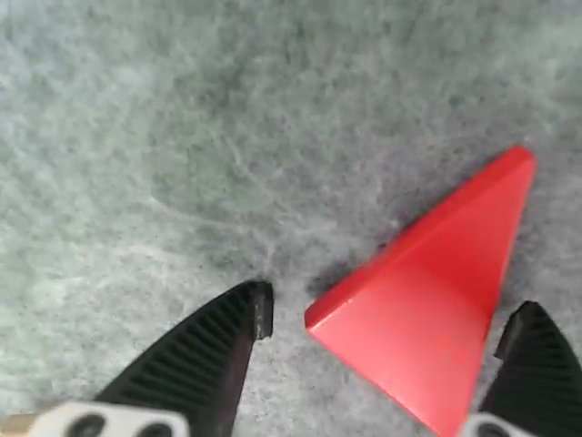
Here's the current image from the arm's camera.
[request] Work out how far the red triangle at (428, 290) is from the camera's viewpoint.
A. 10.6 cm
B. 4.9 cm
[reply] A
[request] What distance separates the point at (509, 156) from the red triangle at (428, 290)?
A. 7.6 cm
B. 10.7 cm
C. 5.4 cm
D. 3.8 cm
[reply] D
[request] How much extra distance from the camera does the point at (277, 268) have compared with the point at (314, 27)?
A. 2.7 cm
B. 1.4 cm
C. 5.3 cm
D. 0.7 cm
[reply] A
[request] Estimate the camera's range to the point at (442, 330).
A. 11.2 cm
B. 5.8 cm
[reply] A
